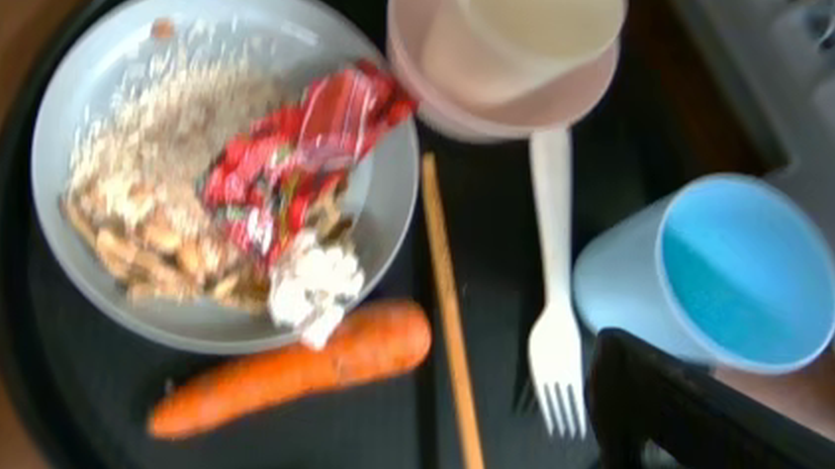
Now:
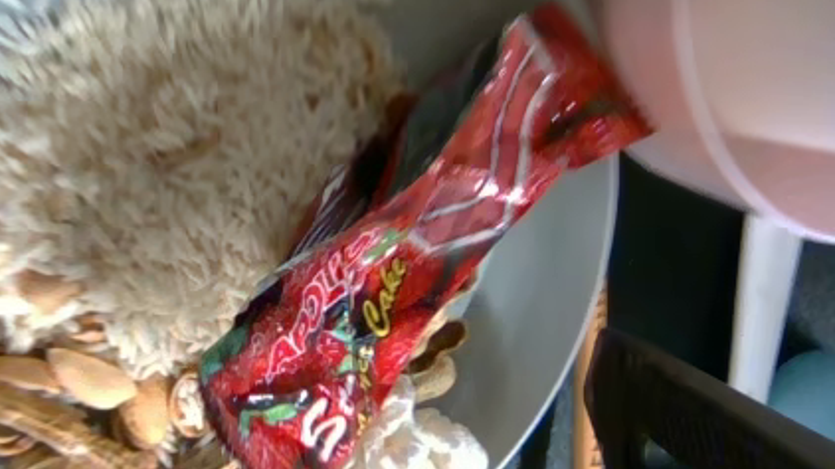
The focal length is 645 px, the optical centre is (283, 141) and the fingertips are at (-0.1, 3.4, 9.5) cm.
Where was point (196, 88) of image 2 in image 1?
[197, 113]
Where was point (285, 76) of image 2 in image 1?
[237, 104]
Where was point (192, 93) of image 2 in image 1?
[195, 115]
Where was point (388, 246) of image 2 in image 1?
[282, 155]
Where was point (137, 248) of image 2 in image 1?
[174, 172]
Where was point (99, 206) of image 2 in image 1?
[158, 157]
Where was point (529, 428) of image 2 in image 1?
[390, 258]
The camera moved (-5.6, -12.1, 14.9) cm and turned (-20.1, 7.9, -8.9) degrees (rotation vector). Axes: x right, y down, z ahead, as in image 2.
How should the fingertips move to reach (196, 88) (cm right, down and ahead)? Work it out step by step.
Same point in image 1: (197, 113)
Lens distortion: small
Without the rotation = (197, 113) rotated by (20.1, -7.9, 8.9) degrees = (117, -154)
Disparity in y = -154 - 88 = -242 px
Pixels from centre = -154 - 141 = -295 px
Depth = (focal length * move down - pixels from centre * move ahead) / disparity = (645 * (-12.1) - (-295) * 14.9) / (-242) = (-7804.5 - (-4395.5)) / (-242) = -3409 / (-242) = 14.1 cm
Right of the camera = (x - centre x) * depth / focal length = (196 - 283) * 14.1 / 645 = -1.9 cm
Down from the camera = (y - centre y) * depth / focal length = (88 - 141) * 14.1 / 645 = -1.2 cm
Offset = (right, down, depth) - fingertips = (-1.9, -1.2, 14.1) - (-0.1, 3.4, 9.5) = (-1.8, -4.6, 4.6) cm
Would the fingertips close on that exact spot? no
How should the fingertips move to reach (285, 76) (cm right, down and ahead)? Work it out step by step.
Same point in image 1: (237, 104)
Lens distortion: small
Without the rotation = (237, 104) rotated by (20.1, -7.9, 8.9) degrees = (163, -156)
Disparity in y = -156 - 76 = -232 px
Pixels from centre = -156 - 141 = -297 px
Depth = (focal length * move down - pixels from centre * move ahead) / disparity = (645 * (-12.1) - (-297) * 14.9) / (-232) = (-7804.5 - (-4425.3)) / (-232) = -3379.2 / (-232) = 14.6 cm
Right of the camera = (x - centre x) * depth / focal length = (285 - 283) * 14.6 / 645 = 0.0 cm
Down from the camera = (y - centre y) * depth / focal length = (76 - 141) * 14.6 / 645 = -1.5 cm
Offset = (right, down, depth) - fingertips = (0.0, -1.5, 14.6) - (-0.1, 3.4, 9.5) = (0.1, -4.9, 5.1) cm
Would the fingertips close on that exact spot? no
